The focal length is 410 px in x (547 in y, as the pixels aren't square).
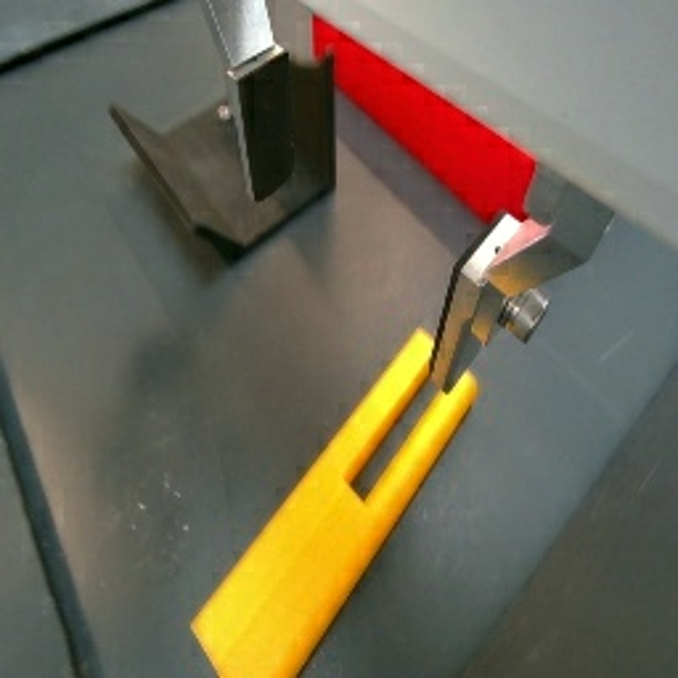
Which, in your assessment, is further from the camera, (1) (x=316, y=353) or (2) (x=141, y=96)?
(2) (x=141, y=96)

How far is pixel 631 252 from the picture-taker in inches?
10.39

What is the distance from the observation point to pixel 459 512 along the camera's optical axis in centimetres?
19.4

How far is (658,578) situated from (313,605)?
0.125 m

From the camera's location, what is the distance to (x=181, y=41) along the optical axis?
1.302 ft

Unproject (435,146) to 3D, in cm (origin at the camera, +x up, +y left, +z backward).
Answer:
(10.1, -7.3, -28.7)

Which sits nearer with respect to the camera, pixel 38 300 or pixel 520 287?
pixel 520 287

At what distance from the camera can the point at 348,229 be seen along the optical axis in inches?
10.96

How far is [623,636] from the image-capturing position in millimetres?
137

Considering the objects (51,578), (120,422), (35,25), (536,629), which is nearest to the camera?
(536,629)

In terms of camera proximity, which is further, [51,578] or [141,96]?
[141,96]

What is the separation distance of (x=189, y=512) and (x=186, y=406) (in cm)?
4.4

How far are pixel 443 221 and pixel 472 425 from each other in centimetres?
11.5

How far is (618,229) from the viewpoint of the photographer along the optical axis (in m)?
0.273

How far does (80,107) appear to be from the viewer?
0.351 meters

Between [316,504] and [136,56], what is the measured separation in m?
0.370

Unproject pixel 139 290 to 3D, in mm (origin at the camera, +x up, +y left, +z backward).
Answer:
(23, 121, -259)

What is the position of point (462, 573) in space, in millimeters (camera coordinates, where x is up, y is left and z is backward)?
(-78, -58, -182)

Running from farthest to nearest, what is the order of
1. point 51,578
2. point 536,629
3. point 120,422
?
point 120,422 → point 51,578 → point 536,629

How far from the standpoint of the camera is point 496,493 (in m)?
0.197

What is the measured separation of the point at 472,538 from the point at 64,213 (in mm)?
307

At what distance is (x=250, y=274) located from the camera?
0.263 metres

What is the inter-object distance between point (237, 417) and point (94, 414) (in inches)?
3.07
